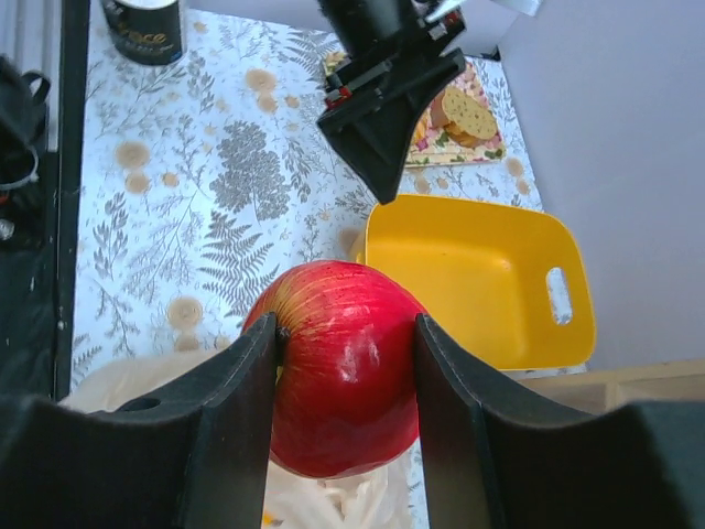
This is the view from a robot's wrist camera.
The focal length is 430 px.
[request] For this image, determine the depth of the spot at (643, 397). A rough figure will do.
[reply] ~42 cm.
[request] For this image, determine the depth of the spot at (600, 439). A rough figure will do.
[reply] ~4 cm.
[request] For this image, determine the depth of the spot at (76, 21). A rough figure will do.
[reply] ~58 cm.
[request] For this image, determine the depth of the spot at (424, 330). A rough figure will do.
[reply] ~13 cm.
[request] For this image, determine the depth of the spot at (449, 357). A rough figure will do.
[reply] ~10 cm.
